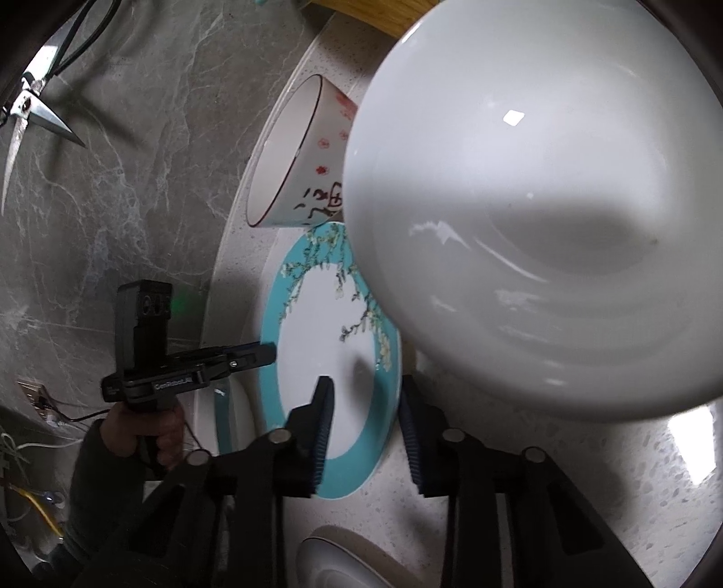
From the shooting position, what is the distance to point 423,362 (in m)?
0.121

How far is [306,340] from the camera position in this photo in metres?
0.219

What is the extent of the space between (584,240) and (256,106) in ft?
0.913

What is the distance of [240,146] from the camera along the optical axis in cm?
21.9

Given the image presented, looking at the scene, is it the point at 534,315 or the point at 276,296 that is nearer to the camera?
the point at 534,315

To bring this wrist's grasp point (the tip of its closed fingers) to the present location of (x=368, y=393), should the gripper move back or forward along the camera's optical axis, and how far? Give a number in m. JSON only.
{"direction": "forward", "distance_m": 0.021}

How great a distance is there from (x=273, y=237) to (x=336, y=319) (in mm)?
168

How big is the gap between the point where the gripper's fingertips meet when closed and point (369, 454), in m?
0.043

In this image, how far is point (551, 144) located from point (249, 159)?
0.263 metres

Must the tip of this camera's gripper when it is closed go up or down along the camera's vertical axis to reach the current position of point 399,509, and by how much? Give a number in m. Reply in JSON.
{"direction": "down", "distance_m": 0.065}

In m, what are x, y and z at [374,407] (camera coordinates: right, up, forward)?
(0.007, -0.051, 0.143)

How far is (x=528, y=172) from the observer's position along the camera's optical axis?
85mm

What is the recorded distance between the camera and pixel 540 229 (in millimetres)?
82

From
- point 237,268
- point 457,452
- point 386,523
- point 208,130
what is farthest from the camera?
point 237,268

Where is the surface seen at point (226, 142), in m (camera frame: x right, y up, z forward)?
(-0.134, 0.169, 0.209)

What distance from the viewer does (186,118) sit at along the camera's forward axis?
0.172 metres

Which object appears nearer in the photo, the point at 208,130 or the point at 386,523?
the point at 386,523

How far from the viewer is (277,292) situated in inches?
10.30

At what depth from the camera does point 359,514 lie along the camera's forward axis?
138 millimetres

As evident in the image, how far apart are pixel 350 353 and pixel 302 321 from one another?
0.075 m

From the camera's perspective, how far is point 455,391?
0.347 ft

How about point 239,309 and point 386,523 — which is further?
point 239,309

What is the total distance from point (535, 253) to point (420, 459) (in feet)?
0.268

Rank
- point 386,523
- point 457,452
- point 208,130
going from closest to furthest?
point 457,452, point 386,523, point 208,130

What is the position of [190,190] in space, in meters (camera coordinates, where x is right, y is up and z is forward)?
(-0.181, 0.129, 0.227)

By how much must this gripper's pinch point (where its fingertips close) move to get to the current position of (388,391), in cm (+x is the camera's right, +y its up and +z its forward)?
(1.2, -0.2, 0.2)

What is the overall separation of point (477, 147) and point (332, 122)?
7.0 centimetres
